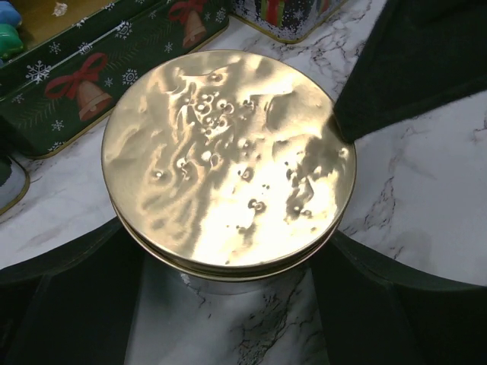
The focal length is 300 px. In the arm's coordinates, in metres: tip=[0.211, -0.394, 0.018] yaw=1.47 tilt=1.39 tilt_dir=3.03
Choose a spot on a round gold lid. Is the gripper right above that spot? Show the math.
Round gold lid: pixel (228, 152)
Where the gripper would land: (232, 223)
Gap right in the picture ≈ -0.003 m
Gap up in the picture ≈ -0.001 m
Picture right, in the arm's axes = (cos(yaw), sin(yaw)) = (cos(1.47), sin(1.47)) = (0.101, 0.995)
Picture up, in the arm's axes = (-sin(yaw), cos(yaw)) = (-0.995, 0.101)
Move = gap right × picture right + gap up × picture up = -0.003 × (0.101, 0.995) + (-0.001) × (-0.995, 0.101) = (0.001, -0.003) m
Target = tip + move = (0.211, -0.394) + (0.001, -0.003) = (0.212, -0.397) m
Length of the move = √(0.001² + (-0.003)²) = 0.003 m
Lined up (within 0.02 m)? 0.003 < 0.02, so yes
